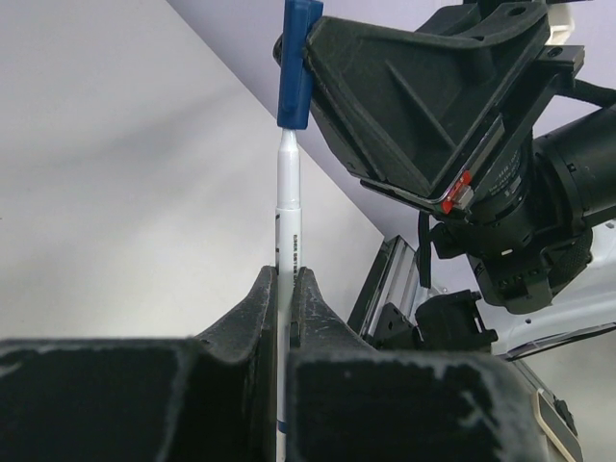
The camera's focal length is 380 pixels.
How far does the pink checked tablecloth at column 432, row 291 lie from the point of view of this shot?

I can't find the pink checked tablecloth in this picture.

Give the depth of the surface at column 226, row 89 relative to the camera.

61.3 centimetres.

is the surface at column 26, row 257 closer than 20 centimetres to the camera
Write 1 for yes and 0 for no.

0

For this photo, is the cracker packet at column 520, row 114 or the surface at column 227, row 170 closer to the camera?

I don't see the cracker packet anywhere in the frame.

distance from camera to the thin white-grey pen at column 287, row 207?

13.2 centimetres.

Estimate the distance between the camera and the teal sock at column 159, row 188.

I don't see a teal sock.

